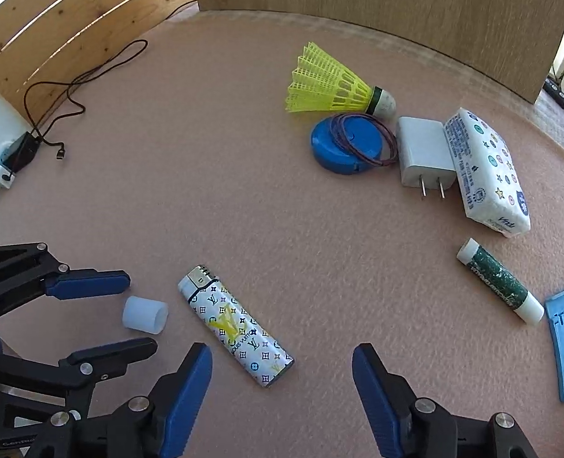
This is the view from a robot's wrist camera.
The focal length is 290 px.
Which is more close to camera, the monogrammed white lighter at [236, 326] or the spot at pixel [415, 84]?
the monogrammed white lighter at [236, 326]
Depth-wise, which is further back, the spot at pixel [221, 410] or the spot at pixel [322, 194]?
the spot at pixel [322, 194]
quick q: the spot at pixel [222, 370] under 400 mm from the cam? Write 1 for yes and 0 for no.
1
